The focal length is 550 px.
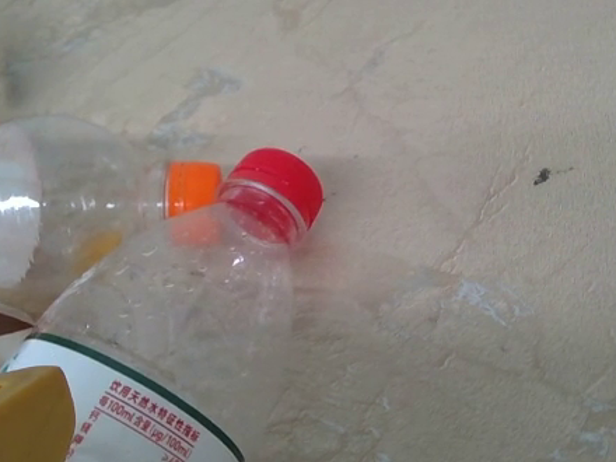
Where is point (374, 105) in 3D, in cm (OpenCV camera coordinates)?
(2.9, -5.5, 23.7)

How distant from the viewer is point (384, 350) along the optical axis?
17.1 centimetres

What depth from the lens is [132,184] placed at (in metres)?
0.208

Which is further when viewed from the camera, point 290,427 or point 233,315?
point 290,427

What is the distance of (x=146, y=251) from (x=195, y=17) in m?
0.210

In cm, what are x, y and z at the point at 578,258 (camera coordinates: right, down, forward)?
(8.7, 0.9, 17.3)

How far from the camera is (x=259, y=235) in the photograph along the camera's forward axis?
0.540 feet

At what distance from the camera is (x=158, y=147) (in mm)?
254

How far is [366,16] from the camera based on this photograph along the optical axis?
0.279 metres

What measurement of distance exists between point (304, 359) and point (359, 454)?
0.033m

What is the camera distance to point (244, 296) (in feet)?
0.484

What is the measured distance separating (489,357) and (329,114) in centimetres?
12.7

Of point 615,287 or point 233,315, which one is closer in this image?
point 233,315

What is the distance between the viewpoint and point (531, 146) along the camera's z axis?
0.204 meters

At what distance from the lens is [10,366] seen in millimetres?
126

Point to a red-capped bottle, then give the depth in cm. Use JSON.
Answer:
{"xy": [164, 339], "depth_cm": 12.9}

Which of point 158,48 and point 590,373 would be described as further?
point 158,48

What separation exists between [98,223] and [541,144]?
0.167 m
